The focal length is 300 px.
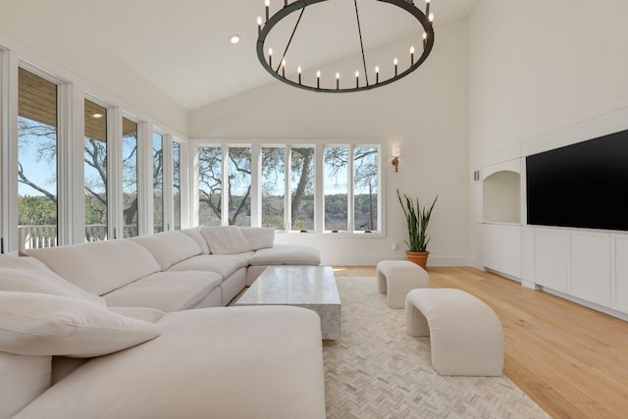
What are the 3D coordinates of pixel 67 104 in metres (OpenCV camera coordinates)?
(-2.30, -0.98, 2.76)

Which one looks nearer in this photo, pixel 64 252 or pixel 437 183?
pixel 64 252

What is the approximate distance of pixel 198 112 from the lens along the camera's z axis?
18.0 feet

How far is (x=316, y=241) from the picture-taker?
550 centimetres

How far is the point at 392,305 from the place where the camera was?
3039 mm

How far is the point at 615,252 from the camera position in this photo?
2.77 m

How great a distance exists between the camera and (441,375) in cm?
182

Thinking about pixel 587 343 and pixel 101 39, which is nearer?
pixel 587 343

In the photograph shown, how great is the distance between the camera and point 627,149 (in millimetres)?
2660

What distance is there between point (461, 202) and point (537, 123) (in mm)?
1912

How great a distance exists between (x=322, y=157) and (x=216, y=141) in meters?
1.99

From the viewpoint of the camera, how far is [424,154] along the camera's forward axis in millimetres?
5473

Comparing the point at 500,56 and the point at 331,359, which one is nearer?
the point at 331,359

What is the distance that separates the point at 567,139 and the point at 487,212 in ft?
6.15

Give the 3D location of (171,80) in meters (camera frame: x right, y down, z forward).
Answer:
(-2.06, -1.85, 4.28)

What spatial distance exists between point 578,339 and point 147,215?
15.7ft

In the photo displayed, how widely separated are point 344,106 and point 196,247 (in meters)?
3.58

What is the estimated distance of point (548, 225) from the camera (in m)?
3.60

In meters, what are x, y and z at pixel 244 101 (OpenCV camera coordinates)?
(-1.27, -1.99, 5.47)

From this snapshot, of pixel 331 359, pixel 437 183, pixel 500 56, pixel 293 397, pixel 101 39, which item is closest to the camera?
pixel 293 397

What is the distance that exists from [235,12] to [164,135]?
2299 millimetres

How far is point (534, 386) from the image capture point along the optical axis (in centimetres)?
172

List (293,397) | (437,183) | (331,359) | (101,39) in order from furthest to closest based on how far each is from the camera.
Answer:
(437,183), (101,39), (331,359), (293,397)
